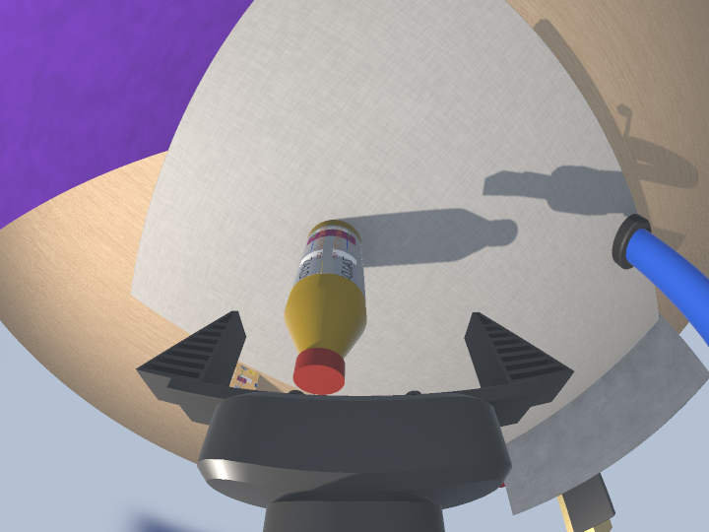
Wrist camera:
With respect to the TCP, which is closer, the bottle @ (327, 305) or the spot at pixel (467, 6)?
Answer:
The bottle @ (327, 305).
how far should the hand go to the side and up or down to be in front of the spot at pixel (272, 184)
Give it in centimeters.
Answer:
8.4 centimeters to the left, 2.4 centimeters up.
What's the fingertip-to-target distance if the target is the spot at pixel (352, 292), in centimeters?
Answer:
Around 6.4 centimeters.
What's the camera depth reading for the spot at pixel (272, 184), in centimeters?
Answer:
Around 26.6 centimeters.
